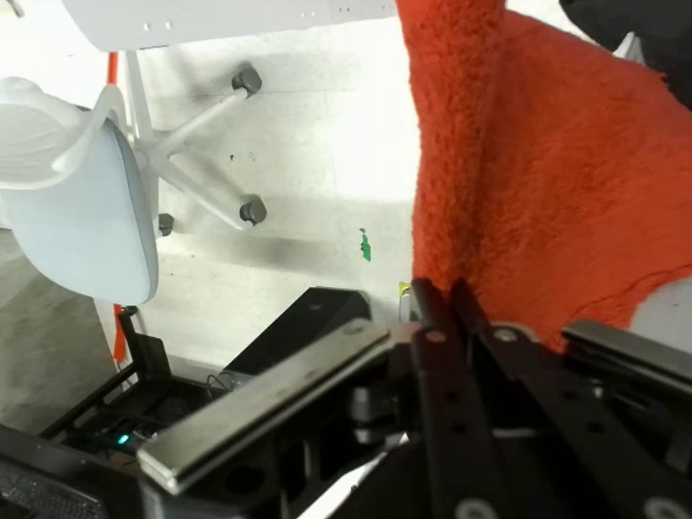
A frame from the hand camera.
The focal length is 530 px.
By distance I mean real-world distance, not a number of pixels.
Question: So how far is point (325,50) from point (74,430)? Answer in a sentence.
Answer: Between point (325,50) and point (74,430), the distance is 149.8 cm.

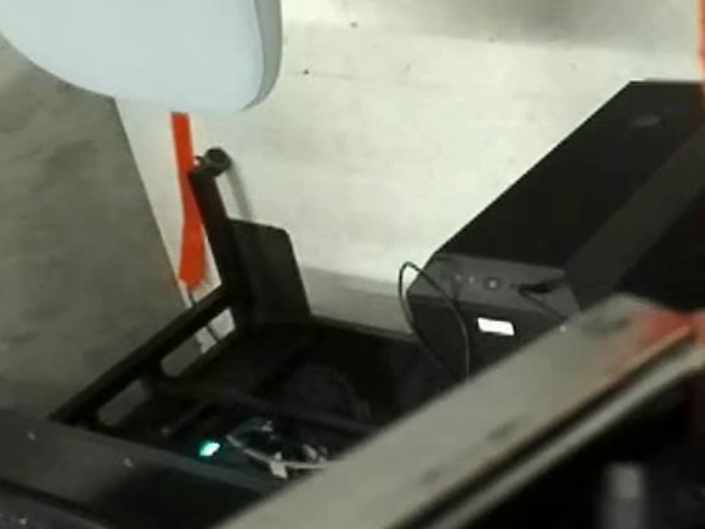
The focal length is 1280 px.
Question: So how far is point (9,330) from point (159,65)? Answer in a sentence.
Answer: Between point (9,330) and point (159,65), the distance is 91.8 cm.

